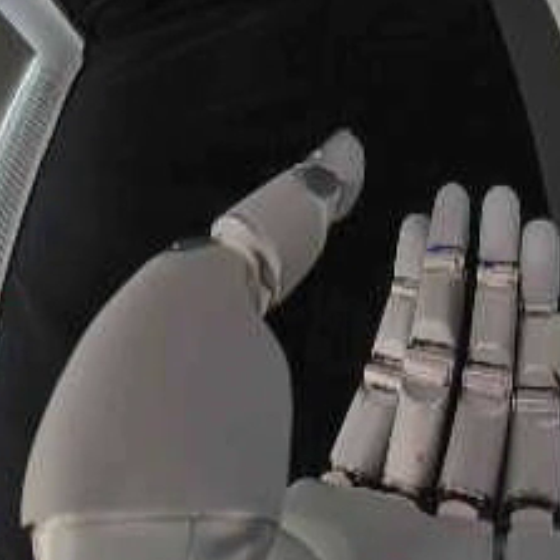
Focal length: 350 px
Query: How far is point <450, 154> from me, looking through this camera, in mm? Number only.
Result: 661
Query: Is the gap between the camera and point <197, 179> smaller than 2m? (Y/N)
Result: Y
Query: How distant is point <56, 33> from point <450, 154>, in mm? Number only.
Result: 1793
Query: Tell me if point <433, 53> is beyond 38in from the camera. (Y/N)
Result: N
